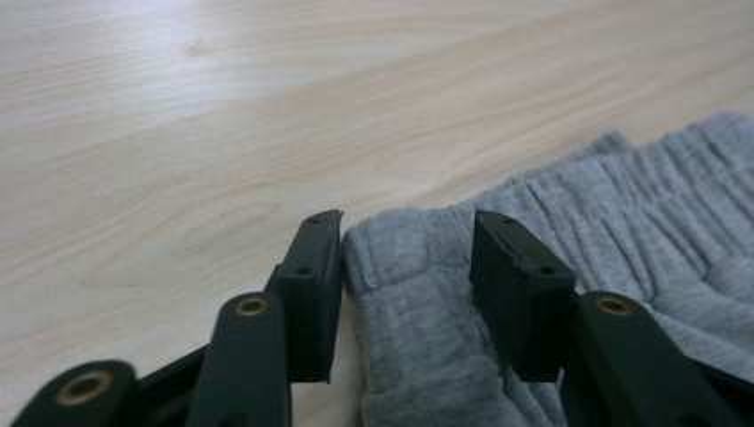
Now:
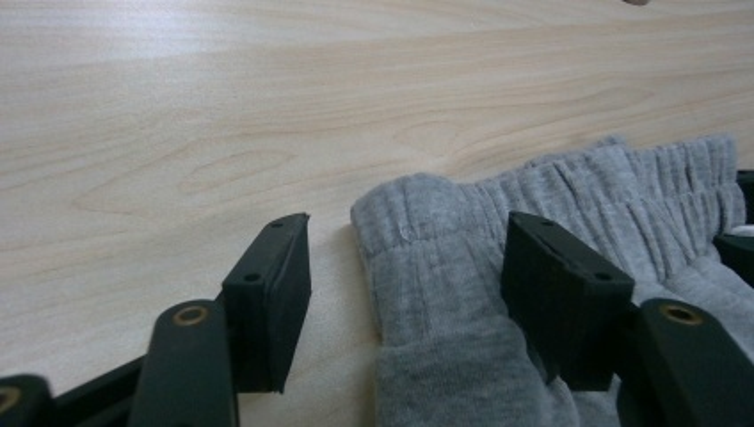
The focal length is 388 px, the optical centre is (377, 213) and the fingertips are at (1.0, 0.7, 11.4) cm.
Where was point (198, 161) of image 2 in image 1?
[189, 225]
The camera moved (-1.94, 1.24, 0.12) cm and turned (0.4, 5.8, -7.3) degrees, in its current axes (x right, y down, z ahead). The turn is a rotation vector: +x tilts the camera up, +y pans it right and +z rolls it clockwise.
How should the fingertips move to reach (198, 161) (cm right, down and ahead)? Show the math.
In image 1: (189, 225)
Lens distortion: small
Corrected for the turn = (189, 225) rotated by (-0.4, -5.8, 7.3) degrees = (138, 201)
Shift in x = 138 - 198 = -60 px
Pixels from centre = 138 - 377 = -239 px
Depth = (focal length × move right - pixels from centre × move ahead) / shift = (388 × (-1.94) - (-239) × 0.12) / (-60) = (-752.72 - (-28.68)) / (-60) = -724.04 / (-60) = 12.1 cm
Right of the camera = (x - centre x) × depth / focal length = (198 - 377) × 12.1 / 388 = -5.6 cm
Down from the camera = (y - centre y) × depth / focal length = (161 - 213) × 12.1 / 388 = -1.6 cm
From the fingertips = (right, down, depth) - fingertips = (-5.6, -1.6, 12.1) - (1.0, 0.7, 11.4) = (-6.6, -2.3, 0.7) cm
Between the fingers? no
